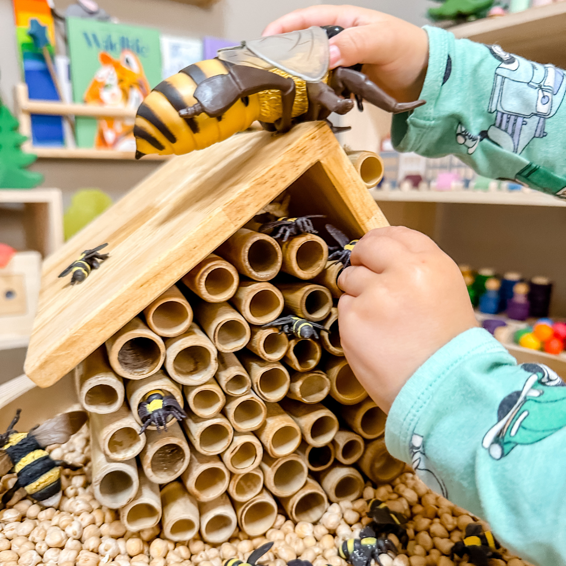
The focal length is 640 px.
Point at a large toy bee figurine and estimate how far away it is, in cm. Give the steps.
Pixel: (253, 94)
Edge pixels: (135, 119), (423, 100)
Span in the image = √((423 − 135)² + (119 − 100)²) = 289 px
True span ≈ 11.6 cm
Distance from the camera = focal length × true span / span in the image = 640 × 11.6 / 289 = 25.7 cm
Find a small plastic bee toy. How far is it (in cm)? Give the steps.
Pixel: (291, 226)
Edge pixels: (260, 231), (325, 217)
Span in the image = √((325 − 260)² + (231 − 217)²) = 66 px
True span ≈ 2.8 cm
Distance from the camera = focal length × true span / span in the image = 640 × 2.8 / 66 = 27.2 cm
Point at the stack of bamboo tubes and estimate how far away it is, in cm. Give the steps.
Pixel: (233, 400)
Edge pixels: (141, 529), (326, 244)
Span in the image = √((326 − 141)² + (529 − 244)²) = 340 px
True span ≈ 14.9 cm
Distance from the camera = focal length × true span / span in the image = 640 × 14.9 / 340 = 28.0 cm
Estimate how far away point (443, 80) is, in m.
0.311
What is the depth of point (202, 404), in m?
0.274
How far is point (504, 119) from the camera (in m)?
0.318
